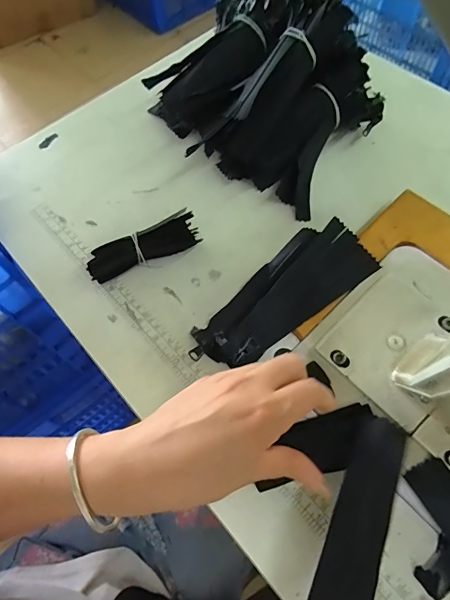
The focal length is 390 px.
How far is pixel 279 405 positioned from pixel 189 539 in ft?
1.043

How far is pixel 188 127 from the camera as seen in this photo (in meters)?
0.489

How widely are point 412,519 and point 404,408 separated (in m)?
0.082

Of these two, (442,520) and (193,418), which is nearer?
(193,418)

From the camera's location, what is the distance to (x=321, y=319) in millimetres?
374

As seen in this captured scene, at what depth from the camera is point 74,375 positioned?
749mm

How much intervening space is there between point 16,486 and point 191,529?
283 mm

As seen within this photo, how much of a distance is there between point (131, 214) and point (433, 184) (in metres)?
0.353

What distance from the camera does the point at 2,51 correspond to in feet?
6.685

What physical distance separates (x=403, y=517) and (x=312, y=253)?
9.16 inches

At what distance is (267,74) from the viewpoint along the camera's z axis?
399 mm

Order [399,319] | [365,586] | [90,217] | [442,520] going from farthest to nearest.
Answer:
[90,217] > [399,319] > [442,520] > [365,586]

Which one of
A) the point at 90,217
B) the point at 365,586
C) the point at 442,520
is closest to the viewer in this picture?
the point at 365,586

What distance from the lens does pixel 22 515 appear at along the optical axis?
24.6 cm

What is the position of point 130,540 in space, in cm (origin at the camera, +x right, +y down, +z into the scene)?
(-10.5, 26.7, 43.8)

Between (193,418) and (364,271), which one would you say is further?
(364,271)

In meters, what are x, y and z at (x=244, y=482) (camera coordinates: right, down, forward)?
(0.012, 0.113, 0.244)

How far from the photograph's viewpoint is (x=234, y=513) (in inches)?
11.67

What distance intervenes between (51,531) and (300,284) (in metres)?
0.405

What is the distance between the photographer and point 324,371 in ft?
1.155

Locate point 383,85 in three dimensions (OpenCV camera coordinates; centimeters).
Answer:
(18.2, -24.6, 45.2)

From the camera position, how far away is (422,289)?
14.23 inches
